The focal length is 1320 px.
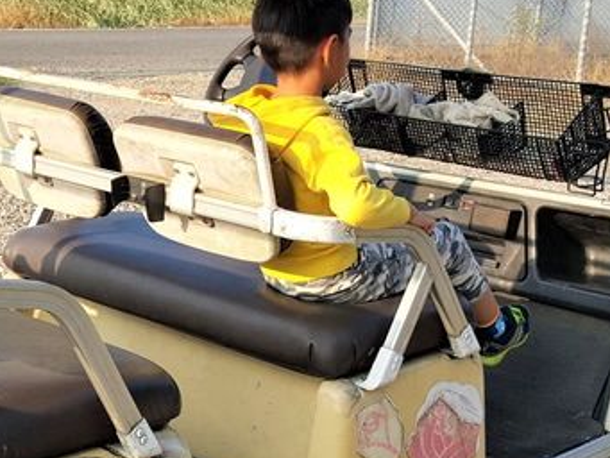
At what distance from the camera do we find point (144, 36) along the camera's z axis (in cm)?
2352

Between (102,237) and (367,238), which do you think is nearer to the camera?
(367,238)

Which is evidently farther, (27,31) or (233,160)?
(27,31)

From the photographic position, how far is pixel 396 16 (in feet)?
15.5

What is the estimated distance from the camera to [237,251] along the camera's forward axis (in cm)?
310

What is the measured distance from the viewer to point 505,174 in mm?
4469

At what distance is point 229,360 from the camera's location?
3511mm

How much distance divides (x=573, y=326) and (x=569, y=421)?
0.41 metres

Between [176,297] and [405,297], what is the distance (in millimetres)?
655

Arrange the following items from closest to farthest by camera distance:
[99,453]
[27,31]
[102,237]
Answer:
1. [99,453]
2. [102,237]
3. [27,31]

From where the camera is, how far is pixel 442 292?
3374 millimetres

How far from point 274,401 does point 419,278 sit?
0.49 m

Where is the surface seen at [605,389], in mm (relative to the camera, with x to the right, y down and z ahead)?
(918, 493, 4189)

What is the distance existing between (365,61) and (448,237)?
1.30 metres

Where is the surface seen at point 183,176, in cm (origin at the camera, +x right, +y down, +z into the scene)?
(-29, -12, 307)

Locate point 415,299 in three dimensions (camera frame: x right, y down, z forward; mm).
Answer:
(267, 173, 3273)

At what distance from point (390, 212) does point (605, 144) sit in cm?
127

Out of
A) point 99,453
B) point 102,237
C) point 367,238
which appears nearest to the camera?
point 99,453

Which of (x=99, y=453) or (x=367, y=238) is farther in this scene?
(x=367, y=238)

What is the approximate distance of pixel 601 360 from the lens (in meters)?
4.36

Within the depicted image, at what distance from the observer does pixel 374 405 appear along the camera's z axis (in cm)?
324

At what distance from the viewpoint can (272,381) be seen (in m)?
3.40

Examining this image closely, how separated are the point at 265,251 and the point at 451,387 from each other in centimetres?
75
